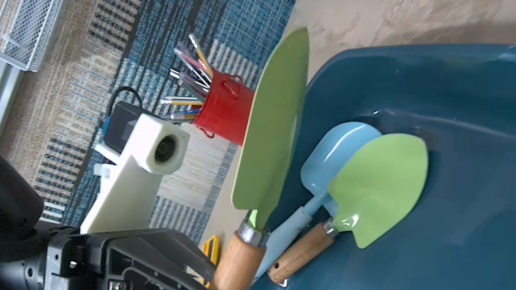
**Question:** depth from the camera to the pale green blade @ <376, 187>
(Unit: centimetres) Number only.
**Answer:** 29

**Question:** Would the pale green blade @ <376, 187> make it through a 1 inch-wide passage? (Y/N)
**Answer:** N.

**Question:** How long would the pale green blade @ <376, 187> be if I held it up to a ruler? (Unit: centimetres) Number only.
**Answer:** 10

